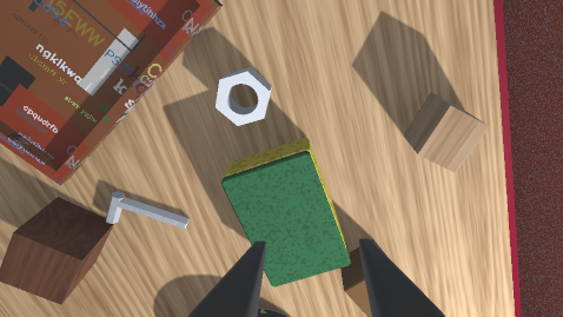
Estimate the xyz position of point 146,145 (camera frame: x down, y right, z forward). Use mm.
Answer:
(-10, -96, 263)

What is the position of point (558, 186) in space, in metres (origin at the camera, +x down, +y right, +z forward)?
(0.065, 0.632, 0.758)

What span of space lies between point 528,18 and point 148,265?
0.847 metres

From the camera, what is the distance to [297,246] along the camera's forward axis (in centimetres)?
25.5

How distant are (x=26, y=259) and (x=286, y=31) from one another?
8.99 inches

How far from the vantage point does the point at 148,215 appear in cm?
27.7

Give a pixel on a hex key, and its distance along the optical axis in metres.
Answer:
(141, 209), 0.275 metres

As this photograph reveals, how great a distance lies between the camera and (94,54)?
235mm

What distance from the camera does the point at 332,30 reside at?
222 millimetres

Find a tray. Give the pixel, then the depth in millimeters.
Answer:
[57, 33], 231 millimeters

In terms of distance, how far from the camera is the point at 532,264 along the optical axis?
38.84 inches

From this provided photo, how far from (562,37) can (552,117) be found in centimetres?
17.7

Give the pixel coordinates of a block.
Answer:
(444, 132)

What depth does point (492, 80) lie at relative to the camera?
0.229m

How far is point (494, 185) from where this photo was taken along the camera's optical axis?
26.1cm

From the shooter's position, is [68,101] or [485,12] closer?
[485,12]

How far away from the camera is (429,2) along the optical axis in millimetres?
212

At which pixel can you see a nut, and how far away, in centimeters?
(232,106), 23.6 centimeters

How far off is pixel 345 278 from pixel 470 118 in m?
0.149

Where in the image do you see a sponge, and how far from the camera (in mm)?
(287,211), 243 mm
